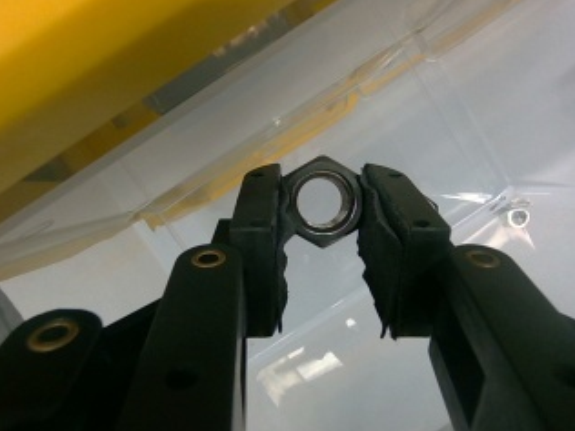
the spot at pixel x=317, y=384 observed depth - 355mm
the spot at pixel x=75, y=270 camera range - 336mm
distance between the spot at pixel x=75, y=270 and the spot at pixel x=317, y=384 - 234mm
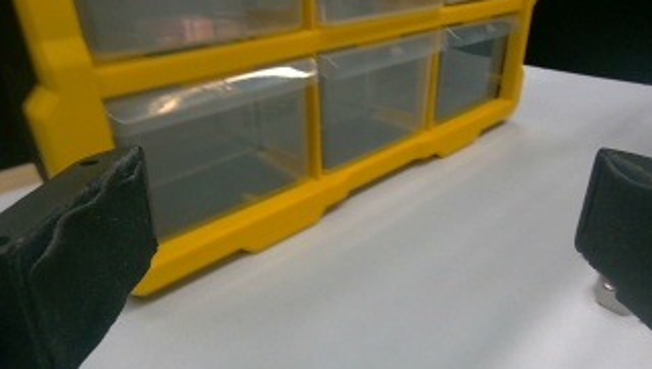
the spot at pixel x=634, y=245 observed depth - 73mm
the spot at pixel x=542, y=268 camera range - 242mm
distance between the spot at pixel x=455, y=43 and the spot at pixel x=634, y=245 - 287mm
